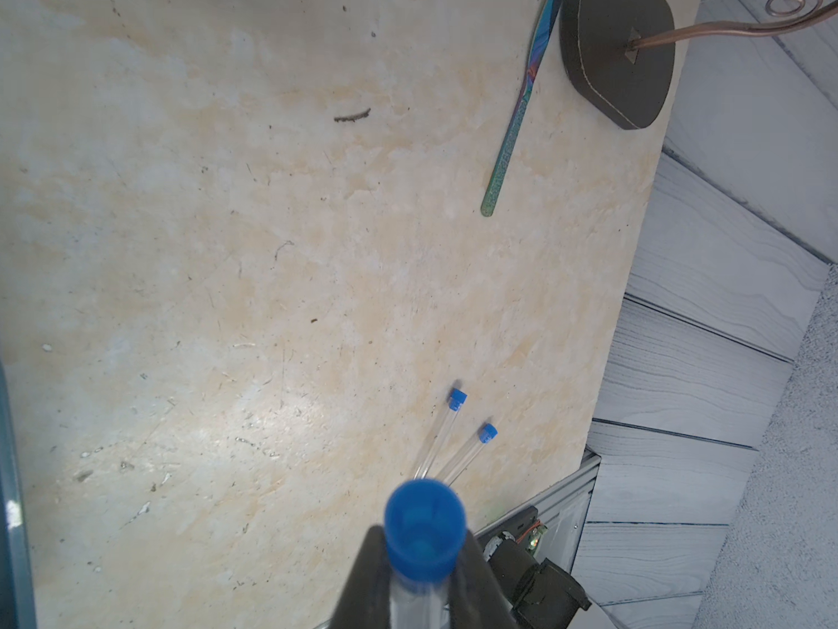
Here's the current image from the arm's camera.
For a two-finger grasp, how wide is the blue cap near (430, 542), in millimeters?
approximately 16 millimeters

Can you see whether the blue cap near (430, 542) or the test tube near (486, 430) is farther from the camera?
the test tube

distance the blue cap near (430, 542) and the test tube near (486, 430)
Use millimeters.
approximately 401 millimeters

